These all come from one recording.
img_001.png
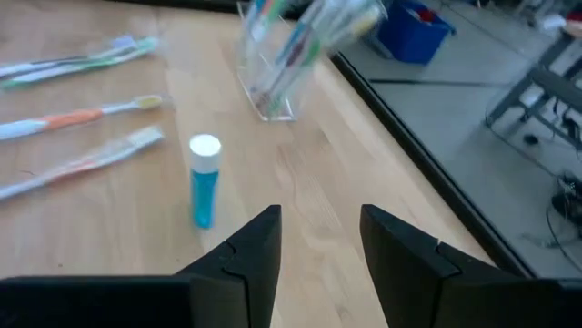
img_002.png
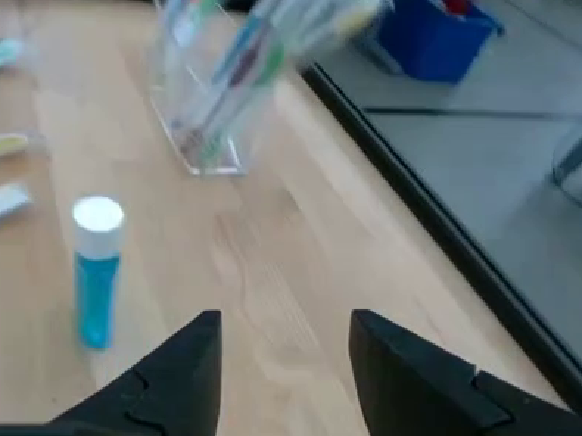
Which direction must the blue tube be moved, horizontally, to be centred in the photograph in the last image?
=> Right
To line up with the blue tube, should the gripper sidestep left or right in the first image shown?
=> Left
